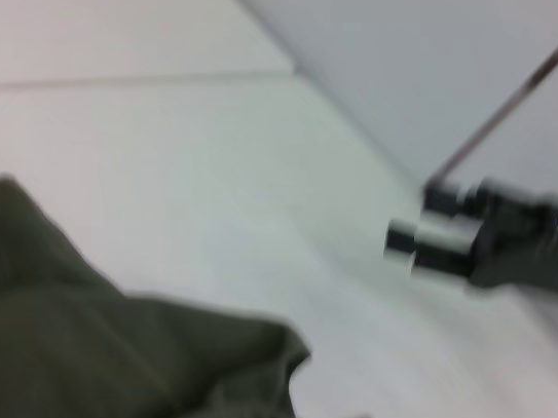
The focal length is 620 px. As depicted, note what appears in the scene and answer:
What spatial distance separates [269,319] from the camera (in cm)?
37.9

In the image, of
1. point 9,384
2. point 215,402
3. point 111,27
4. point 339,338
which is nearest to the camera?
point 9,384

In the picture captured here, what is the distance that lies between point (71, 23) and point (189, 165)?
6.07 inches

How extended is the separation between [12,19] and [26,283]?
23.9cm

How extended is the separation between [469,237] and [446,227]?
0.033 m

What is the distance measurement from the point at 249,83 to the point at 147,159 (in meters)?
0.234

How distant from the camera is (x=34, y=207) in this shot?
0.338 meters

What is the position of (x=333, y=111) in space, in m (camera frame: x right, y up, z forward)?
(0.065, 0.117, 0.746)

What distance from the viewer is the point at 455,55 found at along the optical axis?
2.252 feet

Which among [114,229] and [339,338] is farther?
[339,338]

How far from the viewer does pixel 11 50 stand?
426mm

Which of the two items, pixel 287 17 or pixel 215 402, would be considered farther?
pixel 287 17

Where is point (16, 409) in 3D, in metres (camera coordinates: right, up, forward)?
(-0.106, -0.082, 0.258)

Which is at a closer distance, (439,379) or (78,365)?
(78,365)

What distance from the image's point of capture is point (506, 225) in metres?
0.418

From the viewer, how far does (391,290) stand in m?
0.532

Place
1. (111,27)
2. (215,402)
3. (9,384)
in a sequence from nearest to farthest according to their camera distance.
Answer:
(9,384), (215,402), (111,27)

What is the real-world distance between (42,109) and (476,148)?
474 millimetres

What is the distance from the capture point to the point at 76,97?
436mm

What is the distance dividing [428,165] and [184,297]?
1.438 ft

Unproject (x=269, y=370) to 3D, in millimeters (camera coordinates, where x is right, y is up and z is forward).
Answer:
(-5, -91, 352)

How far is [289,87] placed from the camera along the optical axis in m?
0.708

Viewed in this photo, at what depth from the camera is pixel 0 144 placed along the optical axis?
0.358m
